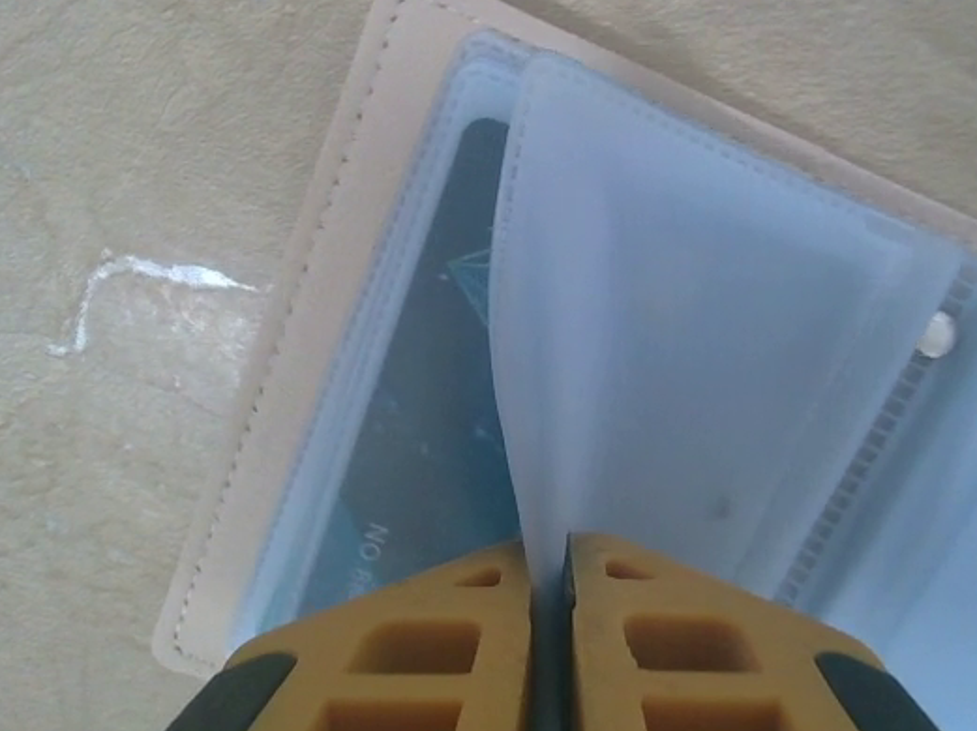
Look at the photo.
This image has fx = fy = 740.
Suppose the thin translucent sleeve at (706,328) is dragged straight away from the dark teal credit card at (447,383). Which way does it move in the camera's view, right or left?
right
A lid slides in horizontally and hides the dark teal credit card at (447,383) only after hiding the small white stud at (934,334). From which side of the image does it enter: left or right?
right
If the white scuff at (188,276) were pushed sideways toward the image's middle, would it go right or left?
right
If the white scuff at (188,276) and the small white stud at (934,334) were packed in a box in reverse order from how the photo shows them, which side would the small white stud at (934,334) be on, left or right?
left
